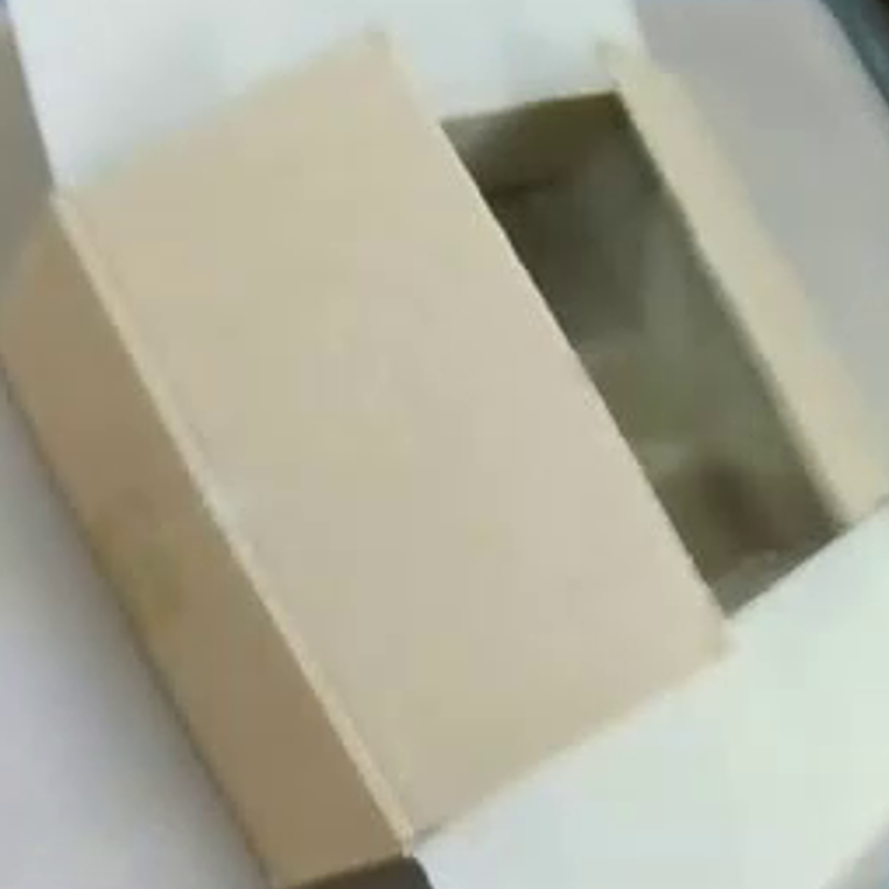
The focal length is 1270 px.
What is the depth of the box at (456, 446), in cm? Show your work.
True span ≈ 24.2 cm
Edge pixels: (254, 88), (612, 722)
Span in pixels = √((612 - 254)² + (722 - 88)²) = 728 px
Distance = focal length · true span / span in pixels = 1270 · 24.2 / 728 = 42.2 cm
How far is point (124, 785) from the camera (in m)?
0.452
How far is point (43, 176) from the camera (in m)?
0.516
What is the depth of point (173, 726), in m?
0.472
